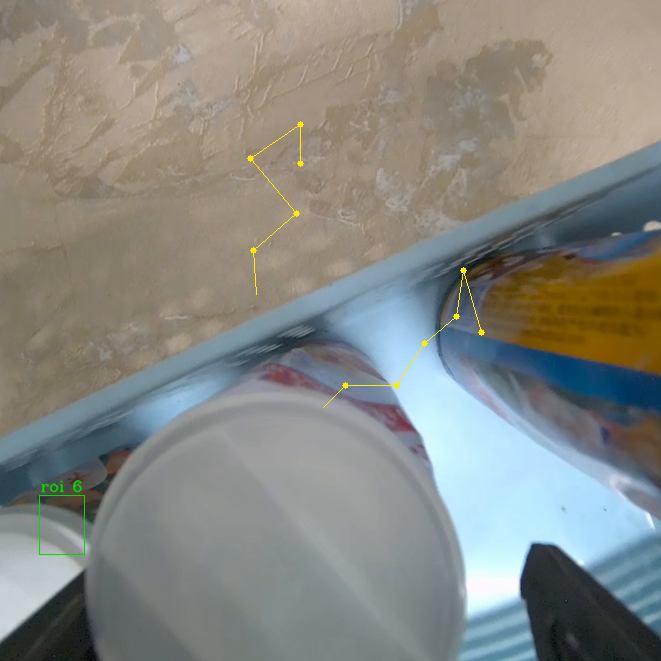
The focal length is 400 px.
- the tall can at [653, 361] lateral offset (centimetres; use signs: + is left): -4.9
